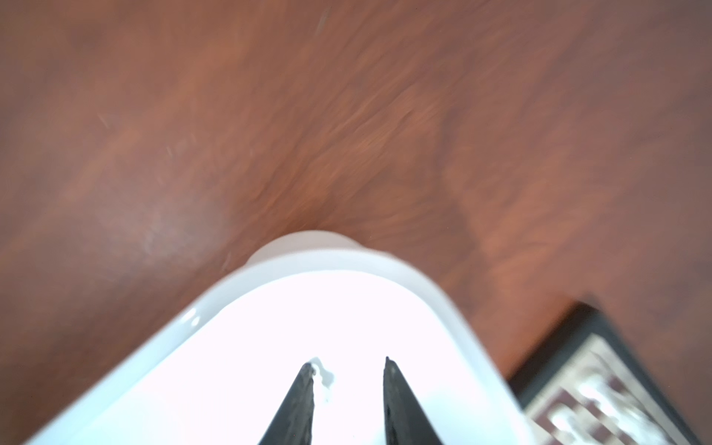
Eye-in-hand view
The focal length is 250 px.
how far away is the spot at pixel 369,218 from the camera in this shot About 13.7 cm.
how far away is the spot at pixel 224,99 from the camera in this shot About 11.0 cm.
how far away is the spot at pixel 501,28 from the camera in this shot About 12.8 cm.
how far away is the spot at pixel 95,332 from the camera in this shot About 11.8 cm.
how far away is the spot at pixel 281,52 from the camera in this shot About 11.1 cm.
